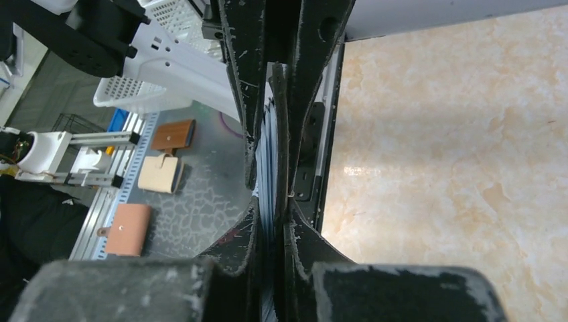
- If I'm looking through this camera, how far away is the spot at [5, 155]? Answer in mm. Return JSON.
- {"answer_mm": 752}
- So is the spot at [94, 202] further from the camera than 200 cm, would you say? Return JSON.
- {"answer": false}
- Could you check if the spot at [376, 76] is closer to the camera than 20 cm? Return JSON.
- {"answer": false}
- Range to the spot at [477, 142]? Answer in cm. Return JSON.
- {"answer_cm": 43.5}
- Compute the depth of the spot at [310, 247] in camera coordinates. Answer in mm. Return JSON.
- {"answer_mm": 84}
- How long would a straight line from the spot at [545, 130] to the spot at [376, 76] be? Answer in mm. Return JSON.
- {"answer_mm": 271}
